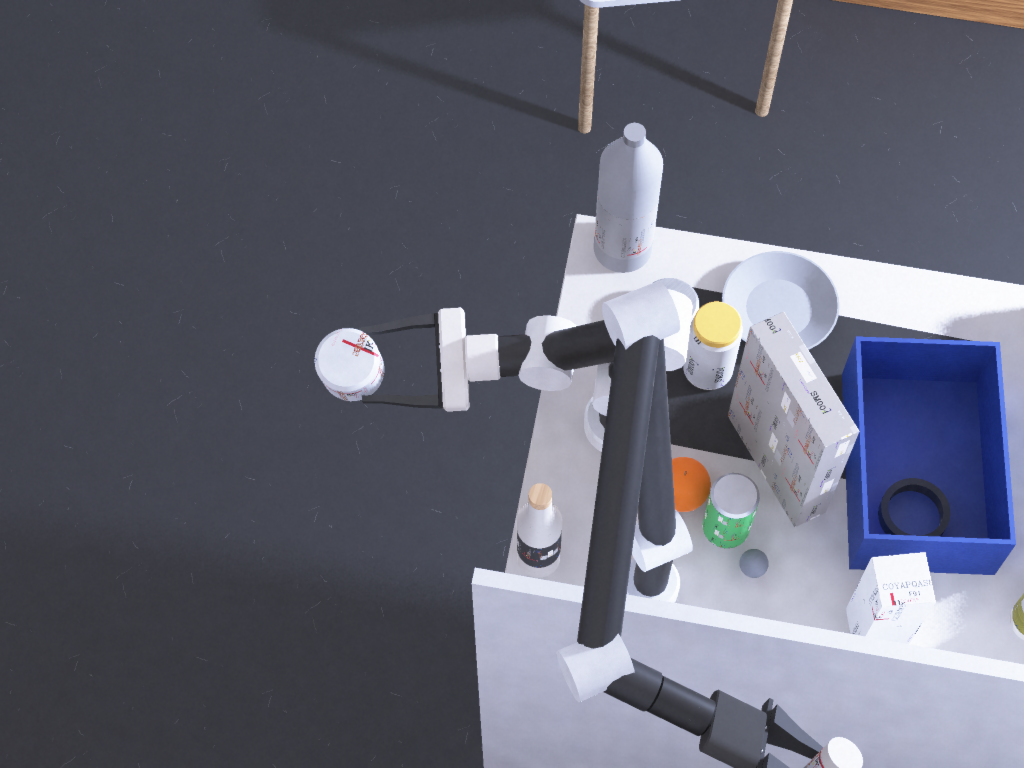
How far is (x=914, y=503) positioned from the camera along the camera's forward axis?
8.409 feet

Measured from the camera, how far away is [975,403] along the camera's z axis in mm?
2630

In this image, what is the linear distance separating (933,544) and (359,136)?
1837 millimetres

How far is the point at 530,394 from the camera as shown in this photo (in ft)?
11.803

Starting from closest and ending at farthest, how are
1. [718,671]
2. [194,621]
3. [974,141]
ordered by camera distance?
[718,671] < [194,621] < [974,141]

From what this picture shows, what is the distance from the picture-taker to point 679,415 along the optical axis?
262.6 cm

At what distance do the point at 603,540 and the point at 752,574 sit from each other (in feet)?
1.875

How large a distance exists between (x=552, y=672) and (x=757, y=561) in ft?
1.064

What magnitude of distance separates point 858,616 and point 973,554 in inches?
7.11

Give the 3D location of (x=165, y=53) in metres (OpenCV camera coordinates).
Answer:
(-0.750, -0.715, 3.953)

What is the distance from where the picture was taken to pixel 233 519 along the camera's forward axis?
137.19 inches

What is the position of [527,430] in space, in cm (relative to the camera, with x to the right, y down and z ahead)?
(3.0, 9.1, 356.4)

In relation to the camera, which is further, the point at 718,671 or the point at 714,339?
the point at 714,339

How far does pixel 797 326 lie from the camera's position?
2683 mm

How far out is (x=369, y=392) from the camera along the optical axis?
256.4 centimetres

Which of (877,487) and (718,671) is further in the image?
(877,487)

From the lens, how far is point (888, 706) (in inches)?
89.27

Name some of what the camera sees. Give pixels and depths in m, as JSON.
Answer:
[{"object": "plate", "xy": [786, 291], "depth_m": 2.709}, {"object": "can", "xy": [730, 510], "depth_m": 2.432}]
